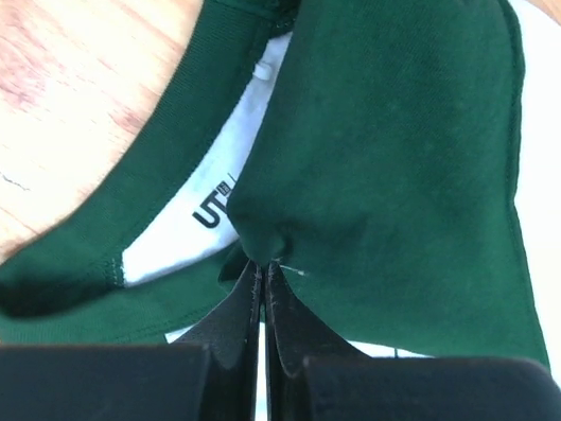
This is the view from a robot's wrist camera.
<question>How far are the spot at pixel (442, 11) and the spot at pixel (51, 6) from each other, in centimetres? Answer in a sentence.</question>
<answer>The distance from the spot at pixel (442, 11) to the spot at pixel (51, 6) is 11.9 centimetres.</answer>
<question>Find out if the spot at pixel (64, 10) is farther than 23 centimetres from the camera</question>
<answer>No.</answer>
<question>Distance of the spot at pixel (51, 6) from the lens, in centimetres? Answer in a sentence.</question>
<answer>The distance from the camera to the spot at pixel (51, 6) is 12.3 centimetres.</answer>
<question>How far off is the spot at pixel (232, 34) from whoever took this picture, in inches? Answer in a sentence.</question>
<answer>The estimated depth of the spot at pixel (232, 34) from the camera is 5.3 inches.</answer>
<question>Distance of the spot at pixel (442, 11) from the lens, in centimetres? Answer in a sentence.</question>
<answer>The z-distance from the camera to the spot at pixel (442, 11) is 12.8 centimetres.</answer>
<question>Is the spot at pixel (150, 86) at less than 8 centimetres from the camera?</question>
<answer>No.</answer>
